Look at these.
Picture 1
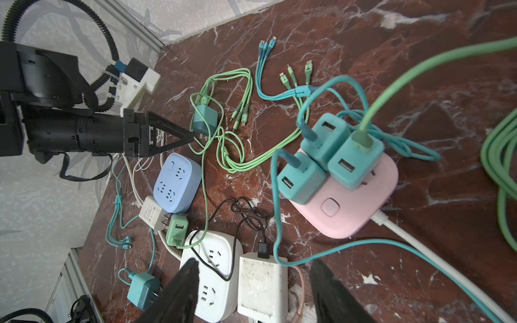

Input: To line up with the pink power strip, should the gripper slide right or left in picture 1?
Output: right
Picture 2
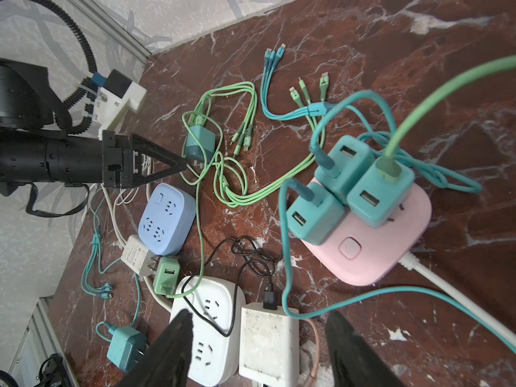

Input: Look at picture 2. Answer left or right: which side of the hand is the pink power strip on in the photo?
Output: right
